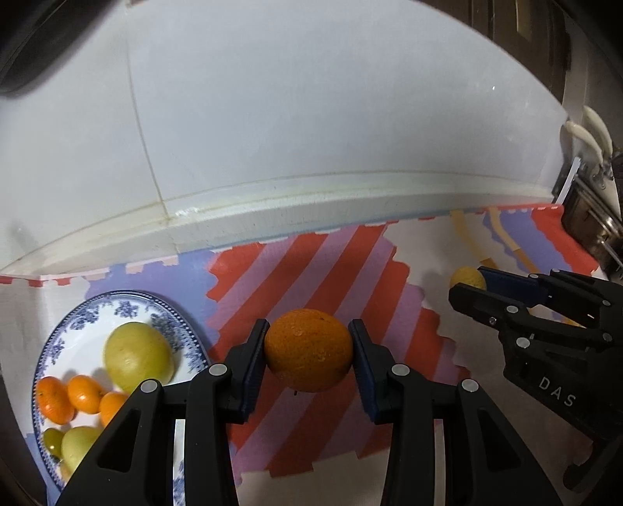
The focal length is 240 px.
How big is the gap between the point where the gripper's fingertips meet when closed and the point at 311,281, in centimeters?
7.2

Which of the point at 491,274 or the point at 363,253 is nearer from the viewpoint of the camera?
the point at 491,274

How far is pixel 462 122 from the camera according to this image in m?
0.186

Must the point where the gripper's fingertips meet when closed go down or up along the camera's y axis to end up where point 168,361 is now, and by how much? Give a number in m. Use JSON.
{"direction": "down", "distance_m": 0.025}

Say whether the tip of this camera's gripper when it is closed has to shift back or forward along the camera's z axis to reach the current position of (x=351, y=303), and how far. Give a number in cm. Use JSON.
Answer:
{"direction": "forward", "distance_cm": 5.5}

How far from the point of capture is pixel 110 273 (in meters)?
0.184

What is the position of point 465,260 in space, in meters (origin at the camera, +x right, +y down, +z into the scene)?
(0.169, -0.004, 0.219)

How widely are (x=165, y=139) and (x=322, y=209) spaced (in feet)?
0.498

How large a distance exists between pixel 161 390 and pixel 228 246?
6.49 inches

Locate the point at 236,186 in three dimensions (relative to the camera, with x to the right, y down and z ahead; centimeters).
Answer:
(-6.3, -6.8, 19.5)

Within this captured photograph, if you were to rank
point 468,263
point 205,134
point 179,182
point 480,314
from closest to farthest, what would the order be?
point 480,314 < point 205,134 < point 179,182 < point 468,263

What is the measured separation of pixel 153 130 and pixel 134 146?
0.023m

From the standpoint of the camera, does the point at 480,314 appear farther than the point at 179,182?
No

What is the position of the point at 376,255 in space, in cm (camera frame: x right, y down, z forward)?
(6.4, -0.9, 22.1)

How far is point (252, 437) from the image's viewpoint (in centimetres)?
11.6

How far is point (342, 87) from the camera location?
0.150 m

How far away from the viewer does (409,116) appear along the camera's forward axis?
0.177 m

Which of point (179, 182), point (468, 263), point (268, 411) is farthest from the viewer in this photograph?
point (468, 263)

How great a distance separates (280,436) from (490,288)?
170 millimetres

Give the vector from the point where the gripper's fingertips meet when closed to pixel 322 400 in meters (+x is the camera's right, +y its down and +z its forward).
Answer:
(0.009, 0.051, 0.004)

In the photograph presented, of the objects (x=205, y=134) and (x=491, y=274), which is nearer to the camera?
(x=491, y=274)

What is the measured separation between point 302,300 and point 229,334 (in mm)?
63

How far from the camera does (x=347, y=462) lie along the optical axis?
0.106 m

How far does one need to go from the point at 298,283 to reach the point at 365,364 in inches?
4.86

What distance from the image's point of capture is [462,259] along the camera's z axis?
0.221 meters

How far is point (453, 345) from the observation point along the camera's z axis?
15.7 cm

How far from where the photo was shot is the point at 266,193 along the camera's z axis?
0.206 metres
